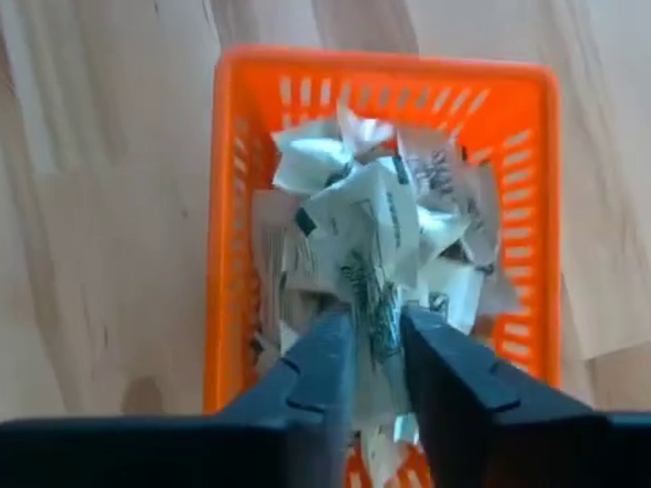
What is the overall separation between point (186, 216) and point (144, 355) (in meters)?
0.06

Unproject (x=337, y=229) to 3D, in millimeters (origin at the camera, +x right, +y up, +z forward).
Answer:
(4, 5, 148)

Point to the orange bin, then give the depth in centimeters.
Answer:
[238,244], 15.2 centimeters

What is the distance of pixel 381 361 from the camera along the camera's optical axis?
0.454ft

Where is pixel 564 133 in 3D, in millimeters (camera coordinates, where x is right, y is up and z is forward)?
(115, 53, 207)

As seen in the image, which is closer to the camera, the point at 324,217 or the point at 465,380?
the point at 465,380

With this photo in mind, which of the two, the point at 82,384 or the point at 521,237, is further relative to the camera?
the point at 82,384

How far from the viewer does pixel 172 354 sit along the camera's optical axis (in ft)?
0.62

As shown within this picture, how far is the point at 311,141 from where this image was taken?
0.15m

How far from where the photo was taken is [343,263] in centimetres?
14.7

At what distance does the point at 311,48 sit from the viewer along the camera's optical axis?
201 mm

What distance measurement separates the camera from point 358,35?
20.2cm

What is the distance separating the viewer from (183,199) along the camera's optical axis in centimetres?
19.4

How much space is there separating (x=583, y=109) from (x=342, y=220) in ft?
0.48

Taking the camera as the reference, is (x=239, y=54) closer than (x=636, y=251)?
Yes

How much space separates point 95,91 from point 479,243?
173 mm

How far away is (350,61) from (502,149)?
2.73 inches

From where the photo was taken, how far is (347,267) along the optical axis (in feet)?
0.48
